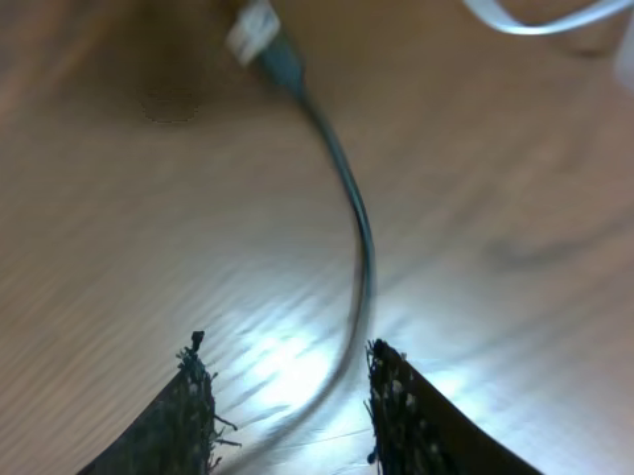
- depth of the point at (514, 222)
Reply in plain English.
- The z-distance from the camera to the point at (514, 222) is 20.6 cm.
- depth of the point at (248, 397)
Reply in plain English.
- The z-distance from the camera to the point at (248, 397) is 21.0 cm.
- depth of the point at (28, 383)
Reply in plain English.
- The z-distance from the camera to the point at (28, 383) is 19.3 cm.
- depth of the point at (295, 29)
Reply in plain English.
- The z-distance from the camera to the point at (295, 29) is 17.4 cm.
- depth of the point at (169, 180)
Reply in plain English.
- The z-distance from the camera to the point at (169, 180) is 18.1 cm.
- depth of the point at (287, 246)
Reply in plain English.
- The z-distance from the camera to the point at (287, 246) is 19.4 cm.
